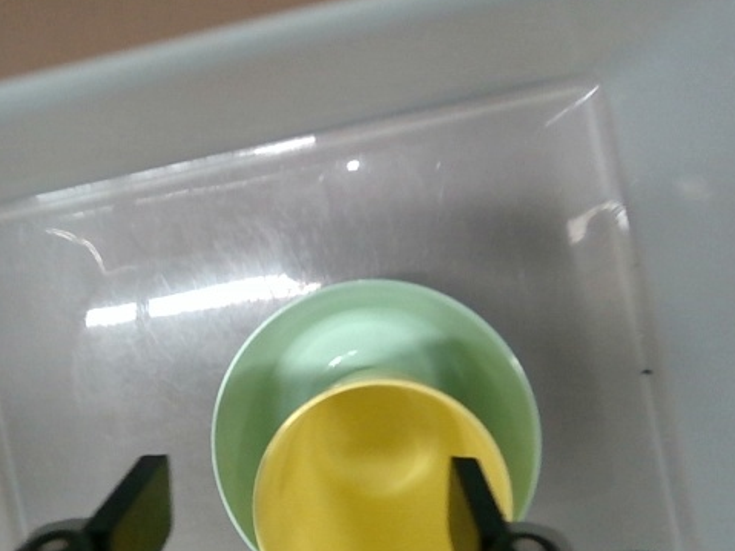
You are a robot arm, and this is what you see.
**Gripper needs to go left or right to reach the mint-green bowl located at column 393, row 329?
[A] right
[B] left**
A

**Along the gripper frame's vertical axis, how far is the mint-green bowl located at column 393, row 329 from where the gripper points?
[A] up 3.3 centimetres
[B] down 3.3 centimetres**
A

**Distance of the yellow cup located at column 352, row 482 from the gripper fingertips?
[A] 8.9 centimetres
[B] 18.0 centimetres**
A

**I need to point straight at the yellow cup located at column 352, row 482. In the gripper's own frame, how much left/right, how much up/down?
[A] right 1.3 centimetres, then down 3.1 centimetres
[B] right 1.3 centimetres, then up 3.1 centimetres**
A

